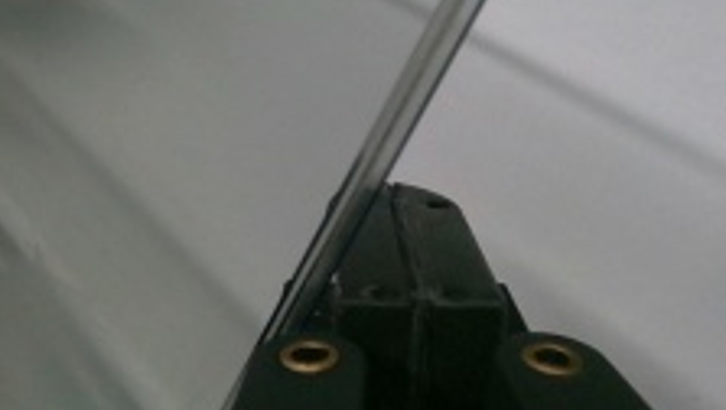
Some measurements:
Operator: Report the depth value at the spot at pixel x=187, y=183. (in millimetres)
Robot: 182
Operator: What's the distance to the spot at pixel x=258, y=161 from the camera position in millimetres?
Robot: 185
Operator: What is the Euclidean distance between the spot at pixel x=258, y=161 and the spot at pixel x=128, y=401 in millimetres?
Robot: 68
Operator: Is the separation between the spot at pixel x=584, y=115 and the camera under 100 millimetres? (Y/N)
Robot: N
